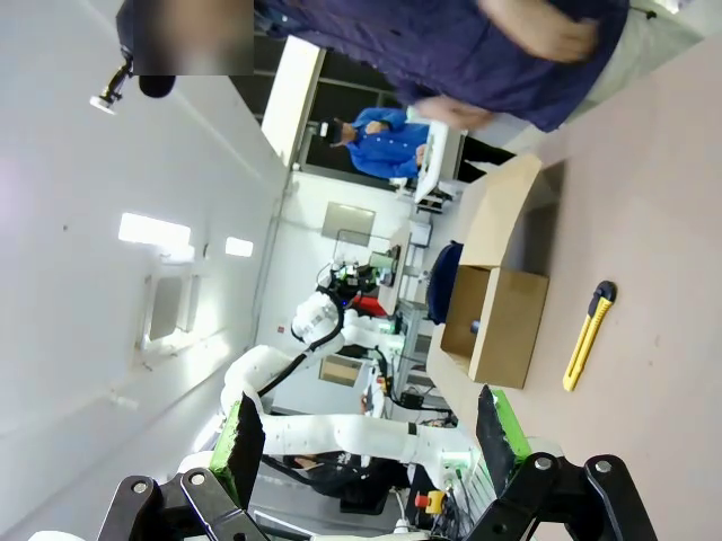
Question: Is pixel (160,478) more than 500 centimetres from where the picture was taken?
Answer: Nope

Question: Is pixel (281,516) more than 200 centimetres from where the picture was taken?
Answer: Yep

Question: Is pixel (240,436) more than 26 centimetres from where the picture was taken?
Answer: Nope

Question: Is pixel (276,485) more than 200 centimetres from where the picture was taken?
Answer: Yep

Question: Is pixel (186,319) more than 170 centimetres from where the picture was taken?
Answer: Yep

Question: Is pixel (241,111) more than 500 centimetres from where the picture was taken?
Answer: Nope

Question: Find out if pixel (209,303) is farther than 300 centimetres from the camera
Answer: Yep

